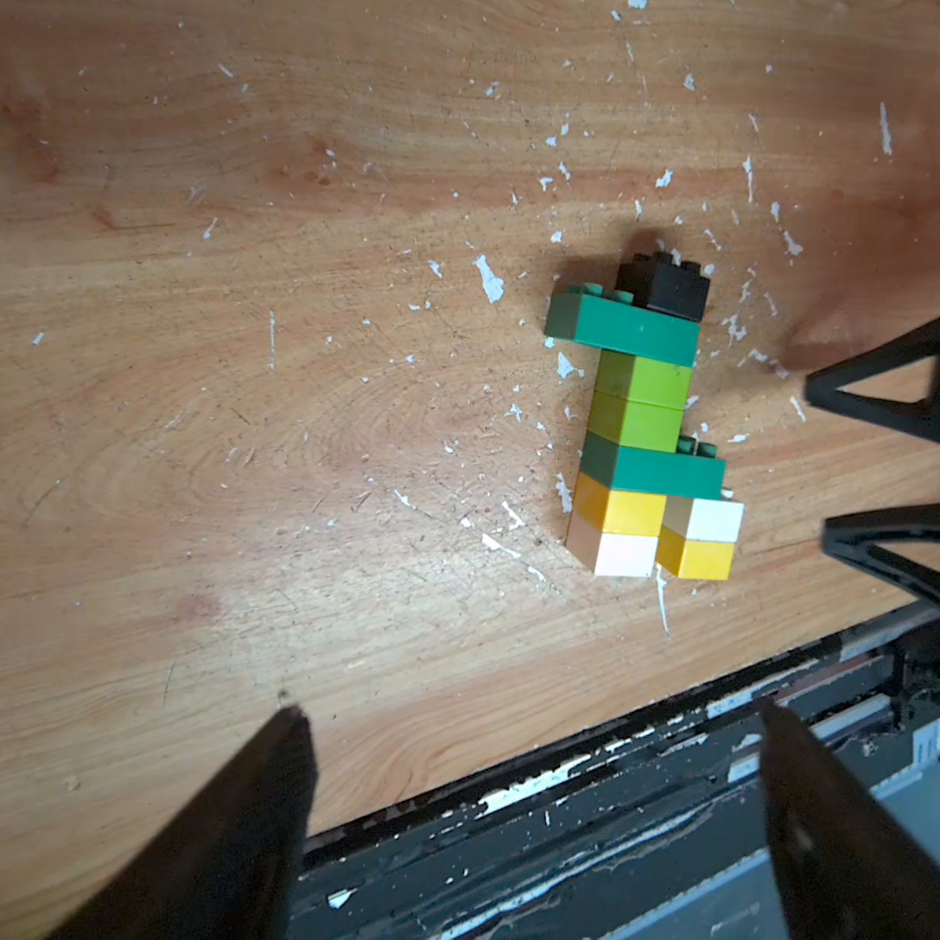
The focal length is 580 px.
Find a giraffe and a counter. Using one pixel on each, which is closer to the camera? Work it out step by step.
Giraffe: at (642, 423), depth ≈ 26.9 cm
Counter: at (136, 352), depth ≈ 21.4 cm
Comparison: 21.4 < 26.9
Answer: counter
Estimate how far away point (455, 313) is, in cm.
25.6
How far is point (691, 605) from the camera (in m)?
0.333
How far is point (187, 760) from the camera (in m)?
0.242
